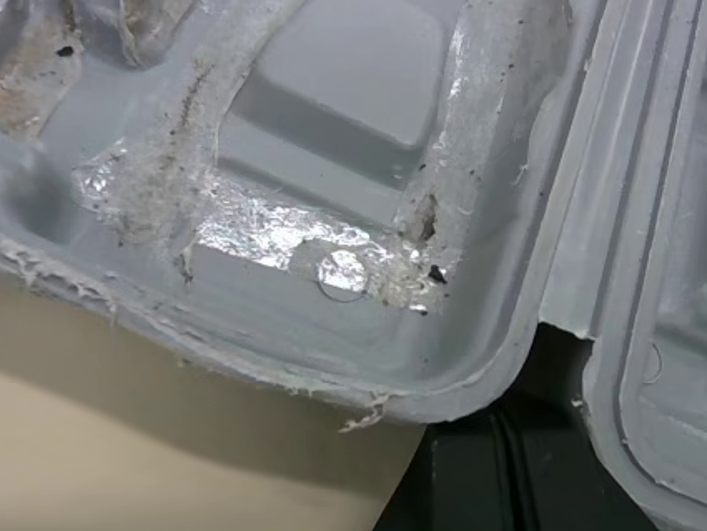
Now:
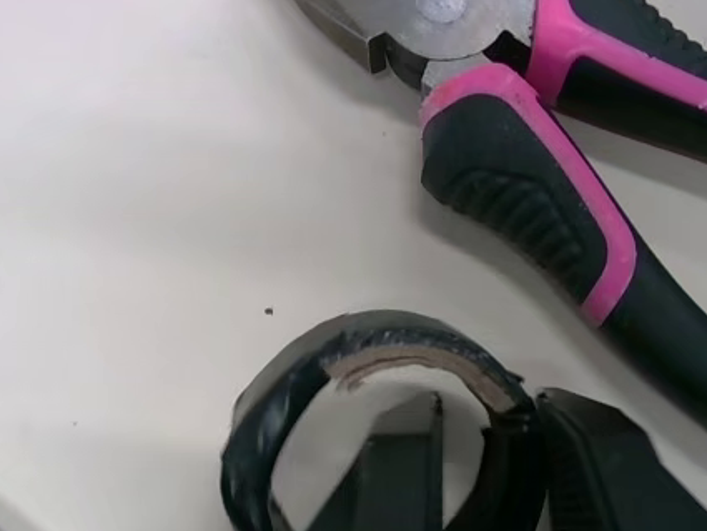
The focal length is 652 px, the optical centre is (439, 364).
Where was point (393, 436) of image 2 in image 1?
on the gripper
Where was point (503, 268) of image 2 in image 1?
out of view
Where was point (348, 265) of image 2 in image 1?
out of view
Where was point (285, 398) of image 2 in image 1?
moved
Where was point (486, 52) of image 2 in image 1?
out of view
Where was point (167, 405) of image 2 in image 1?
out of view
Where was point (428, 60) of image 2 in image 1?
out of view
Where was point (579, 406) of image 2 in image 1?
on the gripper
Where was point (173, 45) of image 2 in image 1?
out of view
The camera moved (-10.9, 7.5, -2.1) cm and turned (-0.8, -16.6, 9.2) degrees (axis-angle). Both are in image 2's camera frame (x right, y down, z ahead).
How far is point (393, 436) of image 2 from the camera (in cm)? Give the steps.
Same point in image 1: it moves with the camera, so can't triangulate
Estimated depth ≈ 8.2 cm
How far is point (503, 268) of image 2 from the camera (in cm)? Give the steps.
Same point in image 1: out of view, so can't triangulate
Estimated depth ≈ 10.8 cm
